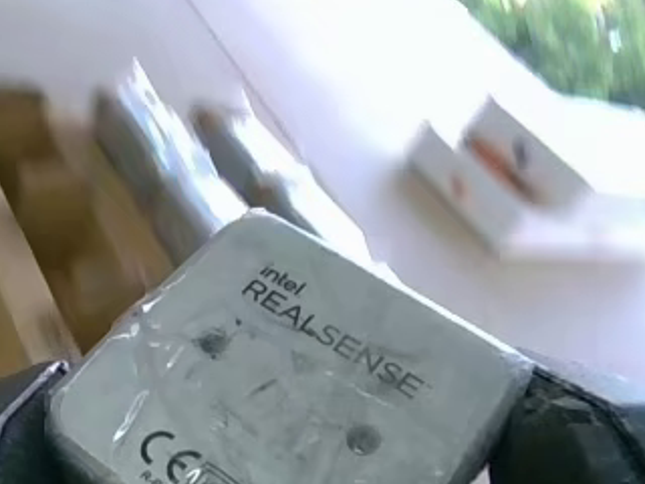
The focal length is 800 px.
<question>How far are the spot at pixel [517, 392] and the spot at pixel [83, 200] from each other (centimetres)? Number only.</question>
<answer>18.2</answer>
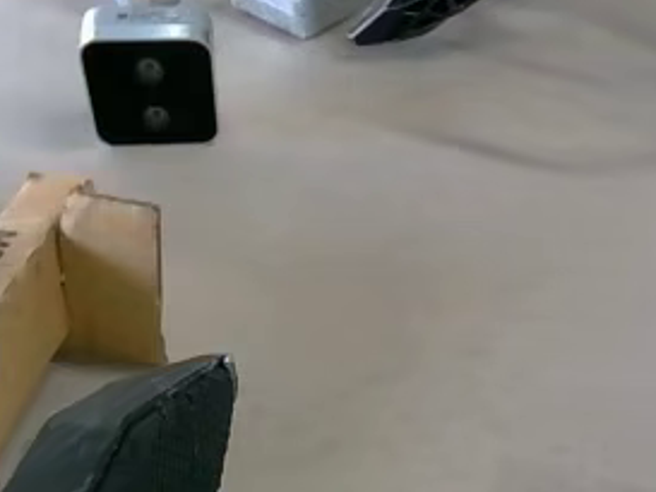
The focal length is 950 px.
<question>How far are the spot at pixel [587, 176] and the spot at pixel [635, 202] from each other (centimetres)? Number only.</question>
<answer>2.0</answer>
